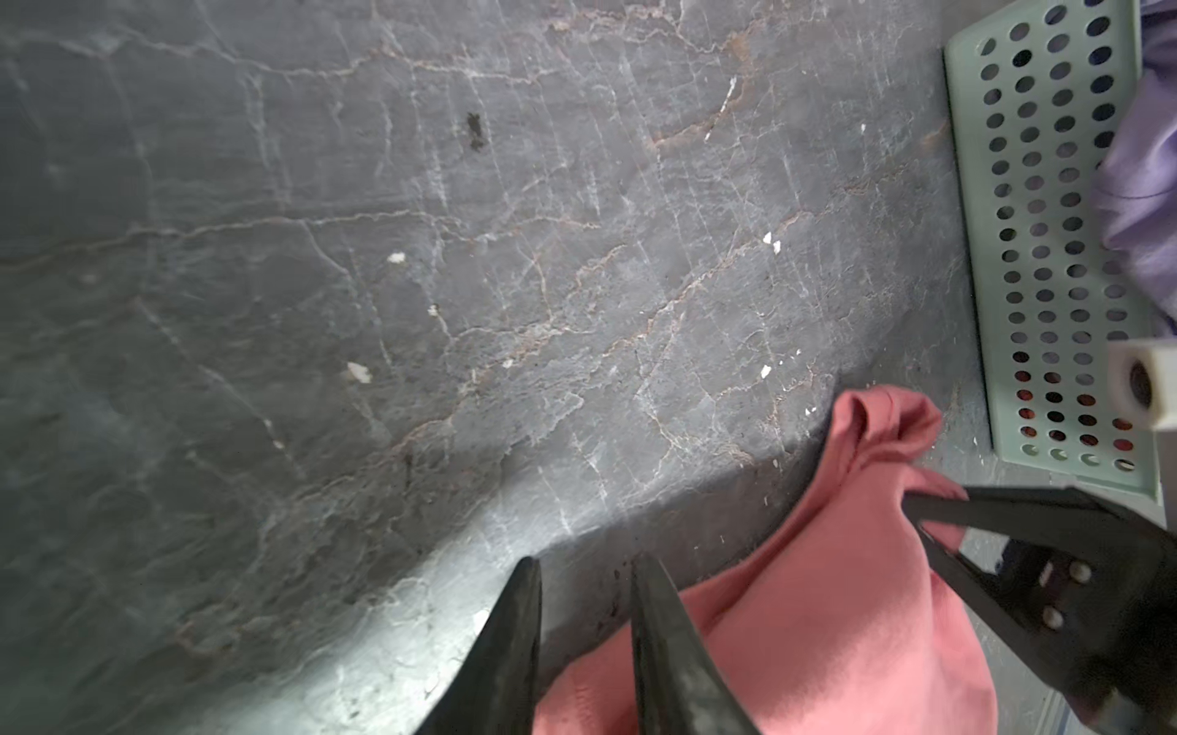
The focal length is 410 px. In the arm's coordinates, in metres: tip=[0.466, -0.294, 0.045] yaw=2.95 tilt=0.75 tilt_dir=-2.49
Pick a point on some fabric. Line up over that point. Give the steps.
Fabric: pixel (840, 636)
Going straight down, the gripper lands at: (533, 547)
Offset right in the picture ≈ 0.090 m
Offset up in the picture ≈ -0.032 m
Picture right, in the arm's axes = (cos(yaw), sin(yaw)) = (cos(2.95), sin(2.95)) = (-0.982, 0.190)
Picture up, in the arm's axes = (-sin(yaw), cos(yaw)) = (-0.190, -0.982)
Move = offset right * picture right + offset up * picture up = 0.090 * (-0.982, 0.190) + (-0.032) * (-0.190, -0.982) = (-0.082, 0.049) m
New position = tip + move = (0.466, -0.294) + (-0.082, 0.049) = (0.384, -0.245) m
Distance to move = sqrt((-0.082)^2 + 0.049^2) = 0.096 m
Lined up already (within 0.02 m)? 0.096 >= 0.02, so no
